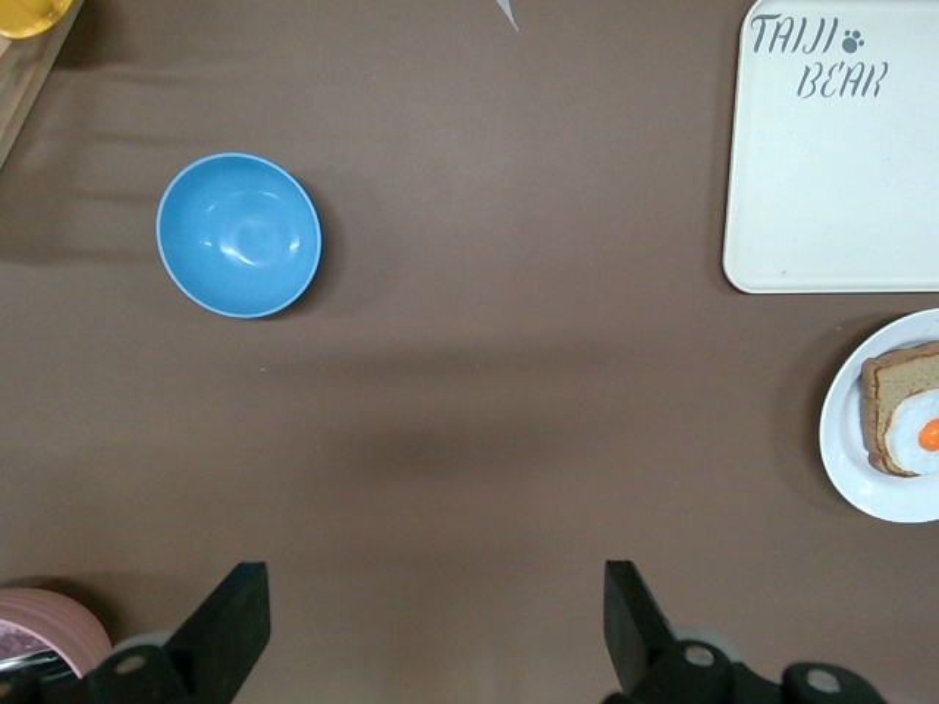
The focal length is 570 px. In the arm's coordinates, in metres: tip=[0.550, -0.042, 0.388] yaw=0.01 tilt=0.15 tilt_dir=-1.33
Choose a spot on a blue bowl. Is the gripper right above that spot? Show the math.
Blue bowl: at (239, 241)
Spot straight below the gripper: (448, 327)
Offset right in the picture ≈ -0.184 m
Offset up in the picture ≈ 0.086 m
Picture right, in the arm's axes = (cos(yaw), sin(yaw)) = (cos(0.01), sin(0.01)) = (1.000, 0.010)
Picture up, in the arm's axes = (-sin(yaw), cos(yaw)) = (-0.010, 1.000)
Move = offset right · picture right + offset up · picture up = -0.184 · (1.000, 0.010) + 0.086 · (-0.010, 1.000) = (-0.185, 0.084) m
Goal = tip + move = (0.550, -0.042) + (-0.185, 0.084) = (0.365, 0.042) m
Distance to move = √((-0.185)² + 0.084²) = 0.203 m
Lined up (within 0.02 m)? 0.203 ≥ 0.02, so no
